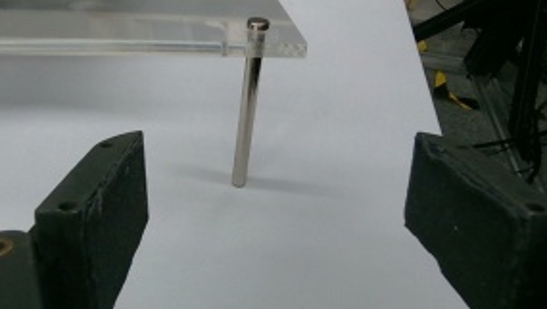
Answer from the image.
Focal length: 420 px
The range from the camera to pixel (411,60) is 0.255m.
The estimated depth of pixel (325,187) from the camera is 0.182m.
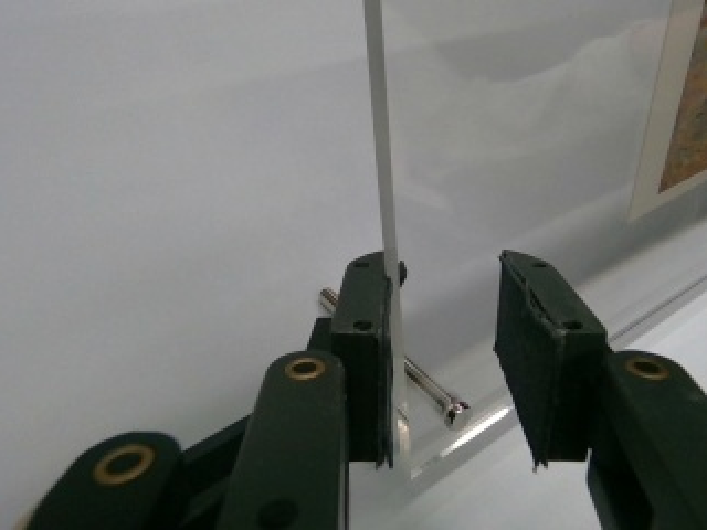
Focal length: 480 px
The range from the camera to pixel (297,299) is 0.169m.
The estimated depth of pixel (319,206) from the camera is 0.197m.
